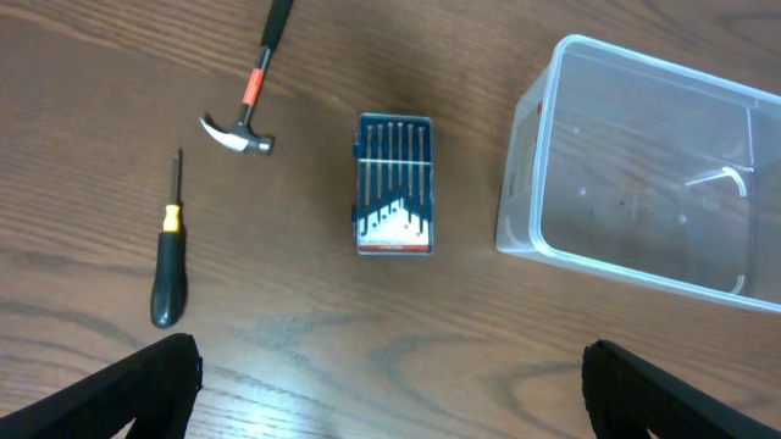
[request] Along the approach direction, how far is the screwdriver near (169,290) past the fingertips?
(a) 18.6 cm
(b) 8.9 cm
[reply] a
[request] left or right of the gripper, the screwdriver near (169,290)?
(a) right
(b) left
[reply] b
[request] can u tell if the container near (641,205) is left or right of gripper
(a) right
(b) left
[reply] a
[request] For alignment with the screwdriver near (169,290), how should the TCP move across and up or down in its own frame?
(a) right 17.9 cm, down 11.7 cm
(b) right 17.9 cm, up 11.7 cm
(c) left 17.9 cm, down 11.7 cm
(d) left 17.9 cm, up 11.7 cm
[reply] c
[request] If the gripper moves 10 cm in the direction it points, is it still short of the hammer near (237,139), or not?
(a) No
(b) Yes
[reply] b
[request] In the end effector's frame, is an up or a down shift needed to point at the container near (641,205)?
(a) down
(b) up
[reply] a
